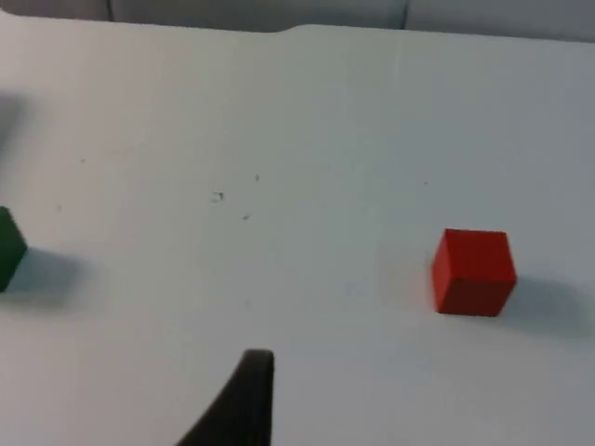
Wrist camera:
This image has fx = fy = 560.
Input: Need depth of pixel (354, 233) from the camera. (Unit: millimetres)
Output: 522 mm.
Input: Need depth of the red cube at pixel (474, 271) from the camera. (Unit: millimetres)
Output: 431 mm.
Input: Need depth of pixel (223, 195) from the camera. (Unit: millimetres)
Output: 548 mm.
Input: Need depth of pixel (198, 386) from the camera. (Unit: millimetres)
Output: 418 mm.
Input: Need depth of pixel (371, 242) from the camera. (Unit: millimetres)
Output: 516 mm.
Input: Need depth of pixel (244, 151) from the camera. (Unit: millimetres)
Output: 592 mm.
